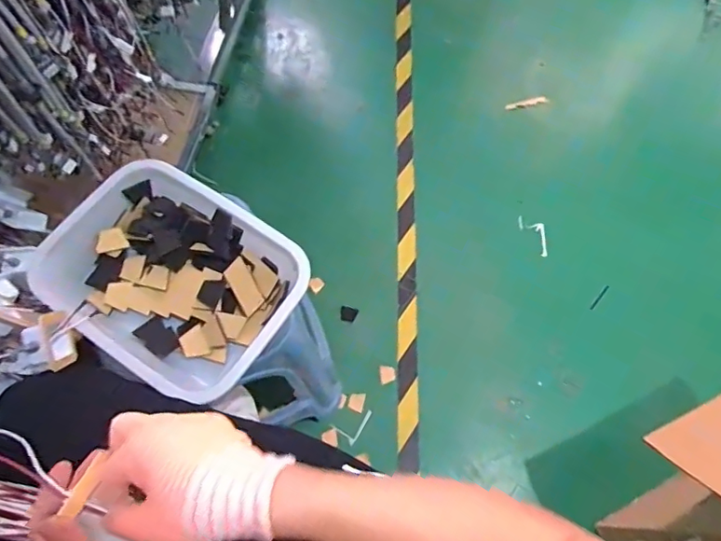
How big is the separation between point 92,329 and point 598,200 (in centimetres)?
119.4

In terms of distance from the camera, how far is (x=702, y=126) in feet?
5.599

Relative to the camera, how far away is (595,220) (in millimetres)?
1321

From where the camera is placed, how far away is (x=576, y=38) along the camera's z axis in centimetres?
177.0

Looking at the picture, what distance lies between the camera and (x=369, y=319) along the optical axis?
121.1cm

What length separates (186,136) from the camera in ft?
4.093

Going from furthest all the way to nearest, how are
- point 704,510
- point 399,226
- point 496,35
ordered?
1. point 496,35
2. point 399,226
3. point 704,510

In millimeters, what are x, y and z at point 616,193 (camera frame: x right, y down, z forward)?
(658, -198, 1380)

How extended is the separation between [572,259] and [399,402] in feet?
1.760

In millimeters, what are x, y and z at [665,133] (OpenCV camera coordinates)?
(1002, -448, 1761)

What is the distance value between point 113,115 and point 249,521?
0.835 metres

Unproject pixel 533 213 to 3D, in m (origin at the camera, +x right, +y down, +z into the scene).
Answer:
(0.425, -0.141, 1.320)

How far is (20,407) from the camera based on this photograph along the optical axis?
1.864 ft

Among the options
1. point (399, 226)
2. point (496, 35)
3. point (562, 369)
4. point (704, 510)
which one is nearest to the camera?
point (704, 510)

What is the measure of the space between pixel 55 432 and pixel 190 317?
0.650 ft

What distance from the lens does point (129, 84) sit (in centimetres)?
89.9

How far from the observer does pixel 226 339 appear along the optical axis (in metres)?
0.697

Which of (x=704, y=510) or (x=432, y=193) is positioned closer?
(x=704, y=510)

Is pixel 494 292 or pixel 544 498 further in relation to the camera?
pixel 494 292

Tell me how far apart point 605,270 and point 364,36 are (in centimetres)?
140.6

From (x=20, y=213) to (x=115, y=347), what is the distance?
39.7 cm

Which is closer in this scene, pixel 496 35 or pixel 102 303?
pixel 102 303

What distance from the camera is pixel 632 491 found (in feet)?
3.545
